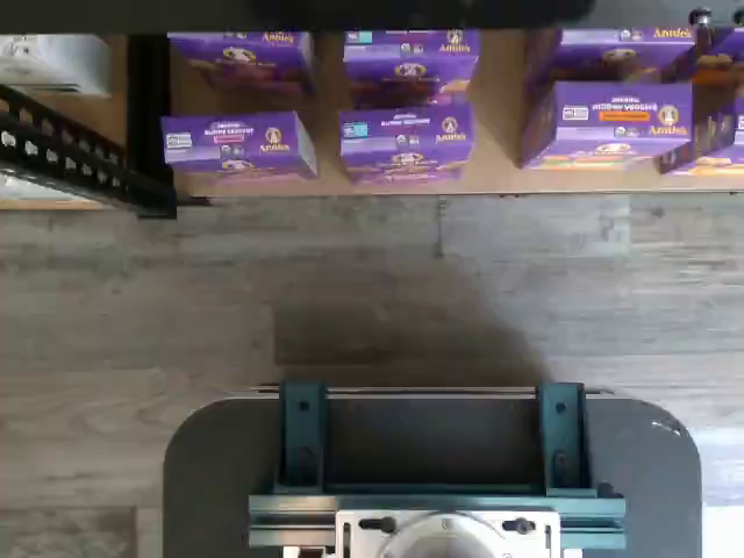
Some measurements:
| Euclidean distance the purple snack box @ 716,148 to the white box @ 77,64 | 28.7 in |
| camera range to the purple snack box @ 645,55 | 30.0 in |
